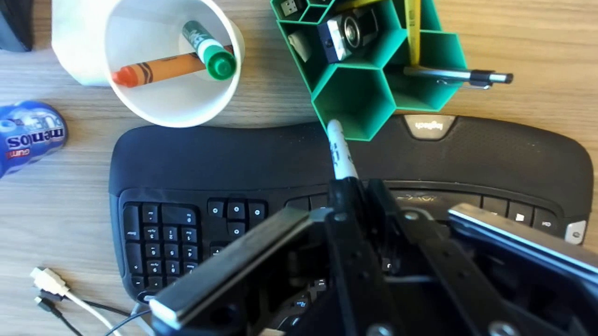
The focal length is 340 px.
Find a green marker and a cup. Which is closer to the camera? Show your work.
Green marker: pixel (218, 59), depth: about 20.8 cm
Cup: pixel (179, 101), depth: about 25.0 cm
Comparison: 20.8 < 25.0
Answer: green marker
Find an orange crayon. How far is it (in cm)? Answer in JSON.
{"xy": [140, 73], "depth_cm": 22.6}
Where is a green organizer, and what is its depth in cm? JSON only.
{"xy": [360, 91], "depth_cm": 29.1}
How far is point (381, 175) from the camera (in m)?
0.33
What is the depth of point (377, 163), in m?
0.32
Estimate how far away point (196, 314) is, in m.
0.08
